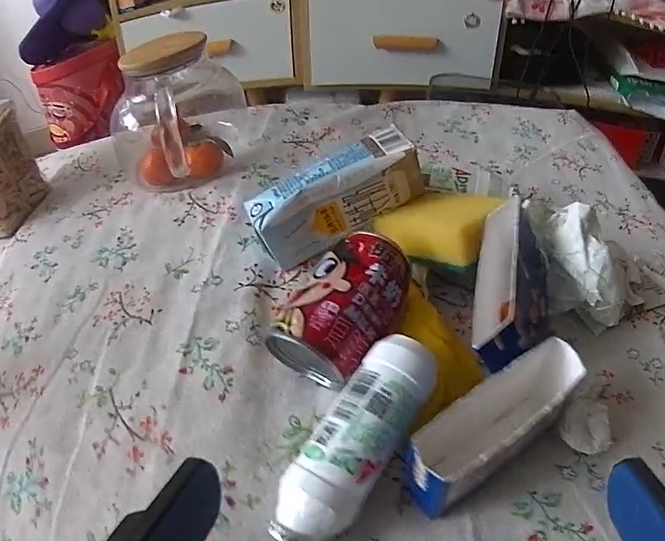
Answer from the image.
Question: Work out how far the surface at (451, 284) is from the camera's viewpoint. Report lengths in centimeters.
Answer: Close to 30.9 centimeters.

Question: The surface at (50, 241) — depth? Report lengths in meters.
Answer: Depth: 0.381 meters.

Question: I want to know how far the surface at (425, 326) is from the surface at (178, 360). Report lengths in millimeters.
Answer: Straight line: 152 millimeters.

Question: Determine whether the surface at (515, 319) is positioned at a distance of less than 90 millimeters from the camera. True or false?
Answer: False

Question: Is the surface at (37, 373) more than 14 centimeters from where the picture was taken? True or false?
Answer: True

